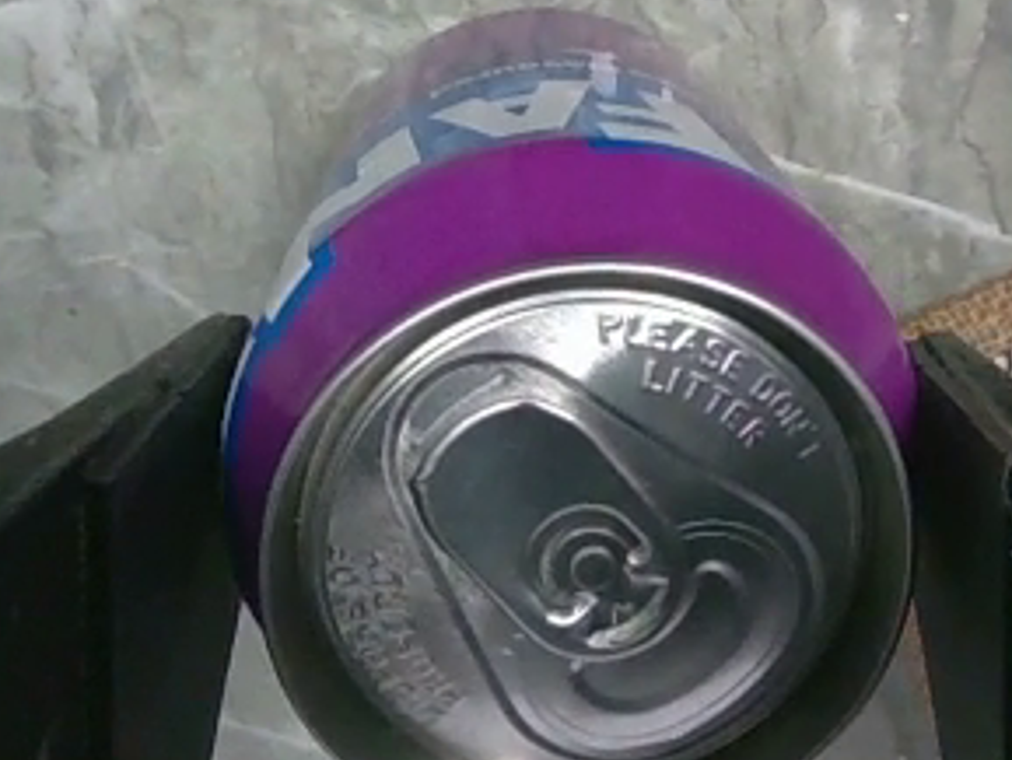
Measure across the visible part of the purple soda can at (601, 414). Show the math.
Actual size ≈ 6.1 cm
Endpoints: (284, 689), (819, 226)
Size in the image = sqrt((819 - 284)^2 + (689 - 226)^2) = 708 px
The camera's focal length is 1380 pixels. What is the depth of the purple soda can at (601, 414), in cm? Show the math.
Depth = focal length * actual size / size in the image = 1380 * 6.1 / 708 = 11.9 cm
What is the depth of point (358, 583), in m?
0.112
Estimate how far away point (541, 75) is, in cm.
14.7
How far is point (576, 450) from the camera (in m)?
0.111
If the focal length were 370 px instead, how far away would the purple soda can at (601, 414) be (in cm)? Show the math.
Depth = focal length * actual size / size in the image = 370 * 6.1 / 708 = 3.2 cm
